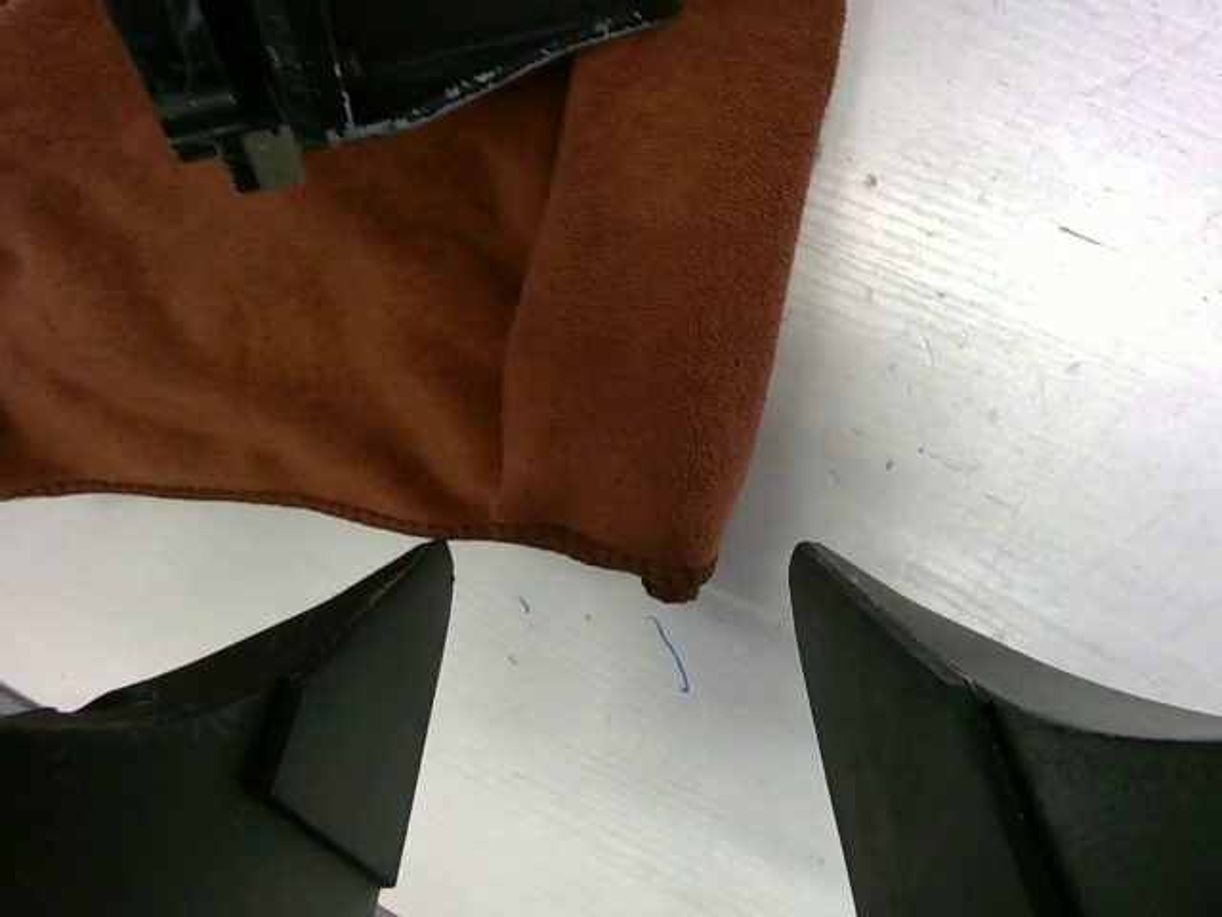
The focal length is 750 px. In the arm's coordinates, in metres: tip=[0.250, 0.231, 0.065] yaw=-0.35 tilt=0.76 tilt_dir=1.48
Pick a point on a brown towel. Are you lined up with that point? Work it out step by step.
Brown towel: pixel (499, 329)
Spot straight below the gripper: (645, 534)
Gap right in the picture ≈ -0.040 m
Gap up in the picture ≈ 0.047 m
Picture right, in the arm's axes = (cos(yaw), sin(yaw)) = (cos(-0.35), sin(-0.35)) = (0.939, -0.343)
Picture up, in the arm's axes = (-sin(yaw), cos(yaw)) = (0.343, 0.939)
Move = gap right × picture right + gap up × picture up = -0.040 × (0.939, -0.343) + 0.047 × (0.343, 0.939) = (-0.021, 0.058) m
Target = tip + move = (0.250, 0.231) + (-0.021, 0.058) = (0.229, 0.289) m
Length of the move = √((-0.021)² + 0.058²) = 0.062 m
Lined up (within 0.02 m)? 0.062 ≥ 0.02, so no
